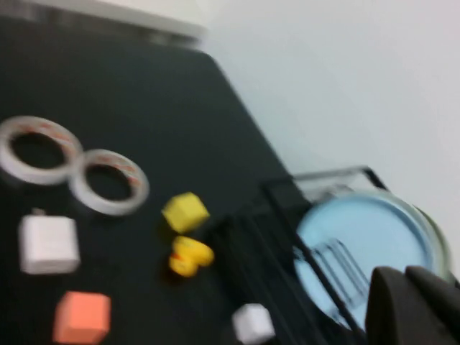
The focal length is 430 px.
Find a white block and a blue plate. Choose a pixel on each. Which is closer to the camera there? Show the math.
White block: pixel (48, 244), depth: about 42.8 cm
Blue plate: pixel (359, 238), depth: about 62.1 cm
Comparison: 42.8 < 62.1
Closer to the camera: white block
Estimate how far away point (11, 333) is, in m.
0.39
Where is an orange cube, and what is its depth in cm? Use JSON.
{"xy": [81, 315], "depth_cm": 39.3}
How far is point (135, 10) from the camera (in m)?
0.81
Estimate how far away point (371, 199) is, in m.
0.60
